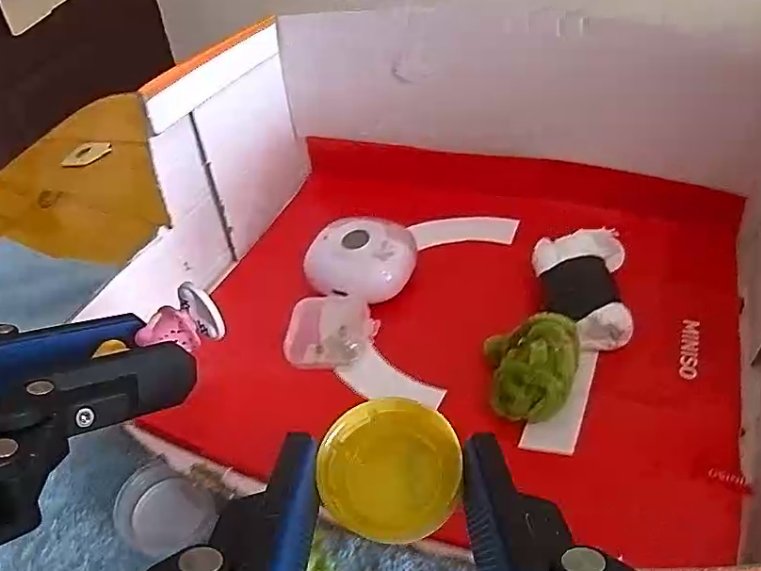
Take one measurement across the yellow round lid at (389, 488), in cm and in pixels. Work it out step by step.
Real size ≈ 3.1 cm
Endpoints: (389, 398), (389, 544)
Size in pixels = 544 - 398 = 146 px
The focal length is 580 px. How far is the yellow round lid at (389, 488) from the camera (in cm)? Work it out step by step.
Depth = focal length × real size / size in pixels = 580 × 3.1 / 146 = 12.3 cm
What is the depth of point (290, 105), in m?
0.334
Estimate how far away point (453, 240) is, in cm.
30.1
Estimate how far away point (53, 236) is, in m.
0.382
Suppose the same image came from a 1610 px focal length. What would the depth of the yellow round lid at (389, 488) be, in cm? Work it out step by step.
Depth = focal length × real size / size in pixels = 1610 × 3.1 / 146 = 34.2 cm
